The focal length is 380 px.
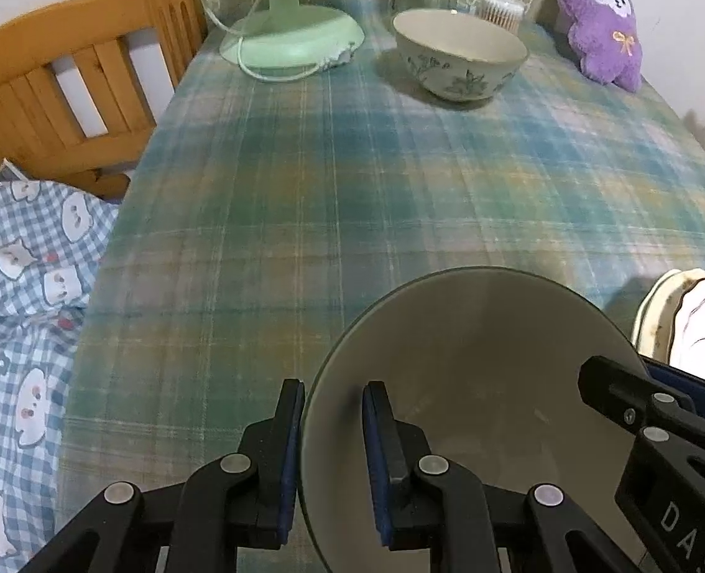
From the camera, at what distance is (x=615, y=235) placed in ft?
0.823

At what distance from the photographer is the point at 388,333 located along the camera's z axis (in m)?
0.124

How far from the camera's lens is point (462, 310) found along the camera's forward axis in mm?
134

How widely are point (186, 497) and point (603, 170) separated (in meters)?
0.386

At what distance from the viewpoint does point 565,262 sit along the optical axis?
9.24 inches

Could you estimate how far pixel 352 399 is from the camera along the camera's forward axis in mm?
113

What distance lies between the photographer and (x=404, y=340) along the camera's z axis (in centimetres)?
13.0

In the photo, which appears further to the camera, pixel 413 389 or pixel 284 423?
pixel 413 389

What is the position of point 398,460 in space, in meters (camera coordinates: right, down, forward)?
(0.011, 0.039, 0.080)

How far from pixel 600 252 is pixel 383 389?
0.740 ft

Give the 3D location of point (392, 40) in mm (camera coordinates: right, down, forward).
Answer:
(53, -299, 396)

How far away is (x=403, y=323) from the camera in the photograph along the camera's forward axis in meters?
0.127

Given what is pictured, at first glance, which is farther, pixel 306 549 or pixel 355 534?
pixel 306 549

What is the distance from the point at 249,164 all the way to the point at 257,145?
0.024 metres

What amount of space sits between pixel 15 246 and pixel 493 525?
0.765 m

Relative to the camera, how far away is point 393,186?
26.2 centimetres

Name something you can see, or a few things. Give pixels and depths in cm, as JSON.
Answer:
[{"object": "grey bowl", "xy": [477, 386], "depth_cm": 14.5}]

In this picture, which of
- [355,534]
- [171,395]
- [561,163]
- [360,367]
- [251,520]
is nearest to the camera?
[251,520]
